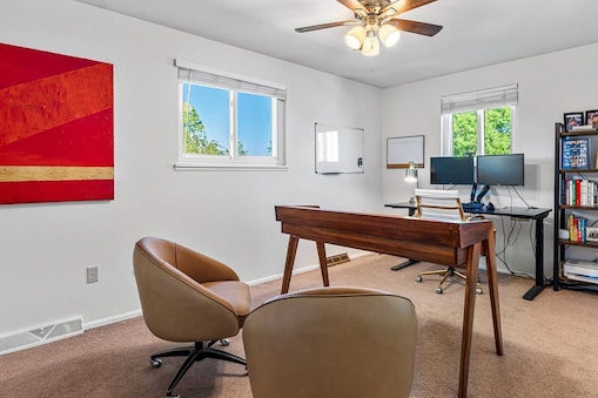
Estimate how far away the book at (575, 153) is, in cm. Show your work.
Endpoints: (575, 138), (575, 169)
Physical span ≈ 30.6 cm
Span in the image = 169 - 138 = 31 px
Focal length ≈ 350 px
Distance = focal length * physical span / span in the image = 350 * 30.6 / 31 = 345.5 cm
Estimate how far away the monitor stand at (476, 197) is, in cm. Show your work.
Endpoints: (476, 182), (476, 211)
Physical span ≈ 33.2 cm
Span in the image = 211 - 182 = 29 px
Distance = focal length * physical span / span in the image = 350 * 33.2 / 29 = 400.7 cm
